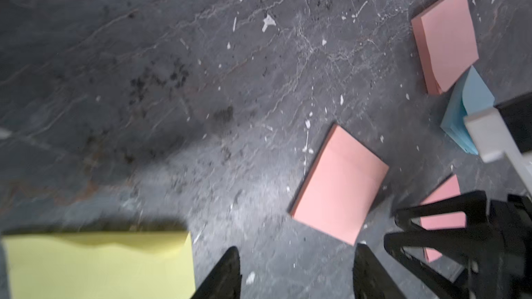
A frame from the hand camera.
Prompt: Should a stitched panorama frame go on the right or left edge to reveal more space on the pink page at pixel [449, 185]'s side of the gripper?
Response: Right

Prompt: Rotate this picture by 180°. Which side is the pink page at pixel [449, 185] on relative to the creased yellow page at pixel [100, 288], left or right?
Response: Left

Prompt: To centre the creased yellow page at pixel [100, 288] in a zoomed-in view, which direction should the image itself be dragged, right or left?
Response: Right

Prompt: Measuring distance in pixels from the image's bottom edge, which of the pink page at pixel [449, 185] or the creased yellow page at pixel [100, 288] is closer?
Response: The creased yellow page

